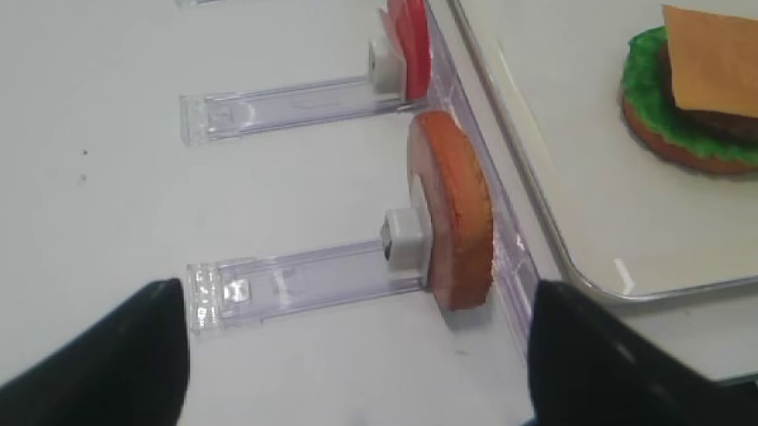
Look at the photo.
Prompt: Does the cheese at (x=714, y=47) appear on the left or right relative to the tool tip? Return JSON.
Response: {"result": "right"}

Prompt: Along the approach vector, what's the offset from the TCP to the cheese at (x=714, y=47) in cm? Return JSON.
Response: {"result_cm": 26.6}

